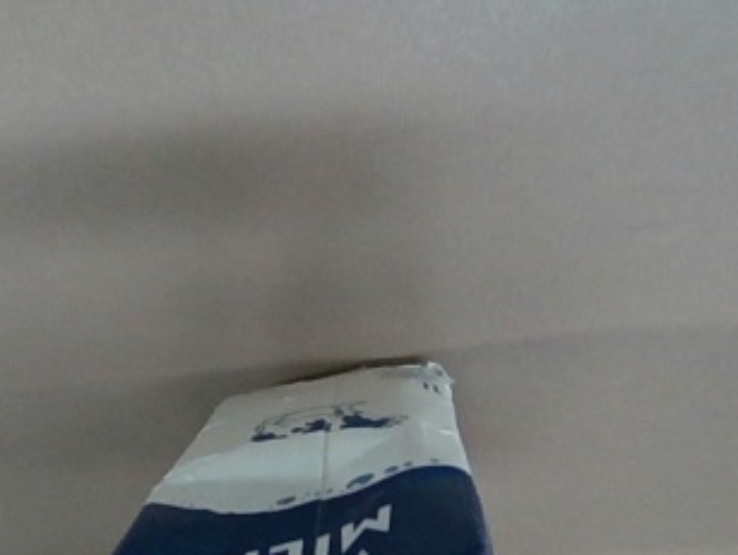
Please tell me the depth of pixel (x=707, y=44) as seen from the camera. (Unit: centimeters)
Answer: 28.0 cm.
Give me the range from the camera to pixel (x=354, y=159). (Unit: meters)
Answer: 0.290 m.
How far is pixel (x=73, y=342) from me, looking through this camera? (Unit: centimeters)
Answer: 30.7 cm.
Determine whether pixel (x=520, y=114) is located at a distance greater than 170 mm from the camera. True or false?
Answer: True.
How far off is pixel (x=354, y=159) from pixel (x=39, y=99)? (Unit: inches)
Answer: 3.9 in.
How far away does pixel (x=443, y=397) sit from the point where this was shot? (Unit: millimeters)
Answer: 271 mm.
